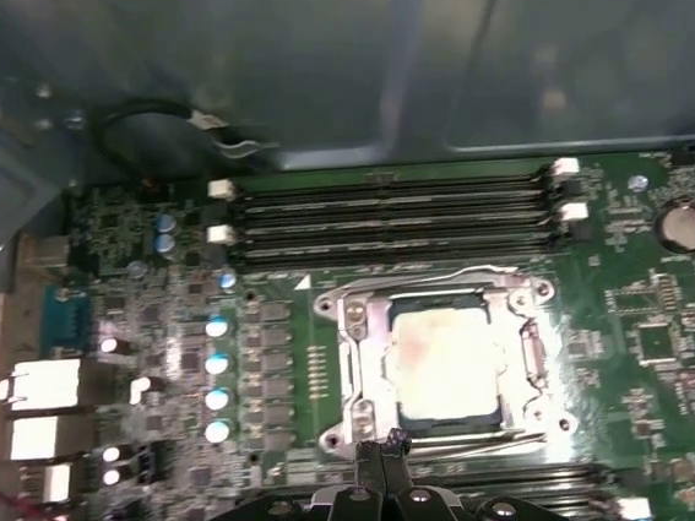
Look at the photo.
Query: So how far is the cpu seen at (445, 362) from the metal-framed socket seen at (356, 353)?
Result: 3.7 cm
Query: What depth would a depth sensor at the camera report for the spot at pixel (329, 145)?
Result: 21.5 cm
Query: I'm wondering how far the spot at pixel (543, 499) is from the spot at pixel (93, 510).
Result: 17.8 cm
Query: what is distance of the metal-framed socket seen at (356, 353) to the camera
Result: 20.1 cm
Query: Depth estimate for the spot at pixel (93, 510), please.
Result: 19.0 cm
